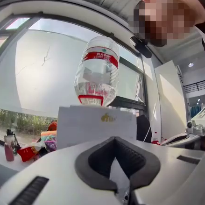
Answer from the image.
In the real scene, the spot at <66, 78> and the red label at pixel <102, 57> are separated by 63 cm, point to point.
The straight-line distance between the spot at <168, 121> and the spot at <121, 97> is 89 cm.
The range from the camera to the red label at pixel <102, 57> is 30 cm.
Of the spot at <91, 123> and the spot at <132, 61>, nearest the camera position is the spot at <91, 123>.
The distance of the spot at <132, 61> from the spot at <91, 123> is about 176 cm.
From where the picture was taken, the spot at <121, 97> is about 96 cm away.
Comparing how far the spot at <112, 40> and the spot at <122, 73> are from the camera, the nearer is the spot at <112, 40>.
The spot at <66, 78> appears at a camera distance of 77 cm.
